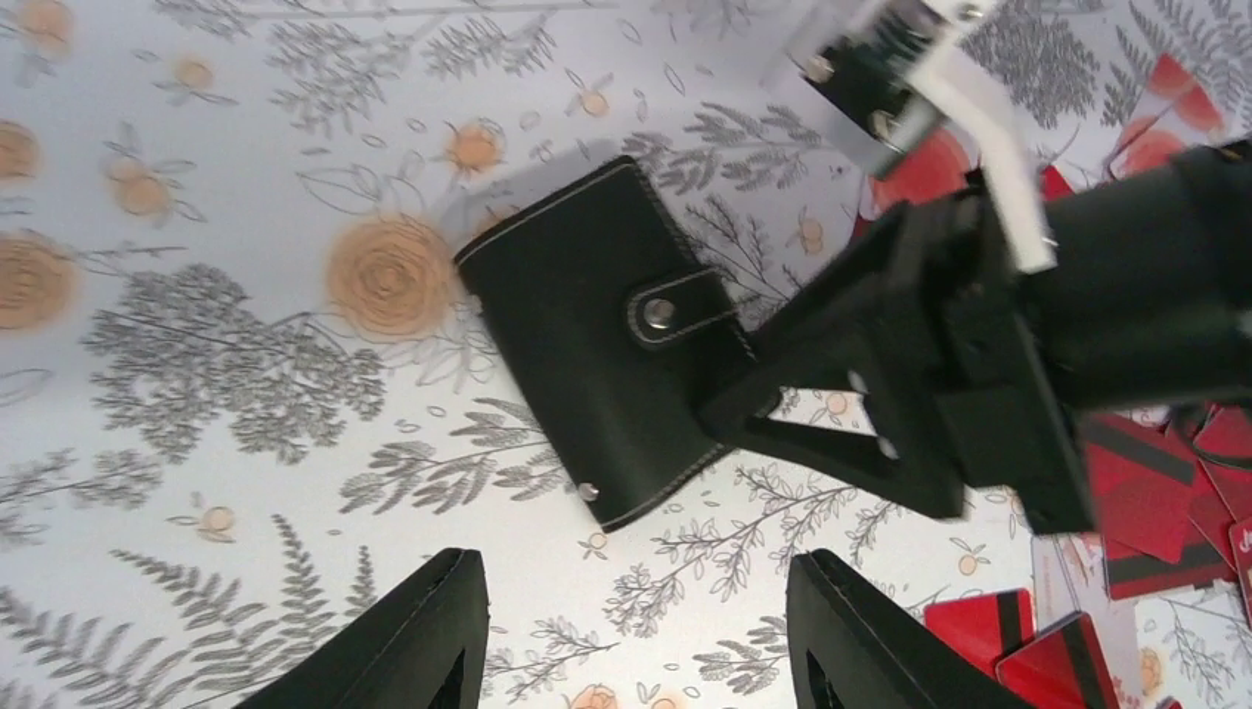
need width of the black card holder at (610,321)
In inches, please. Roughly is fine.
3 in.
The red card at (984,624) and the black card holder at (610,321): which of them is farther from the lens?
The red card.
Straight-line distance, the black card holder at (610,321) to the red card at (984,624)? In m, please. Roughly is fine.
0.20 m.
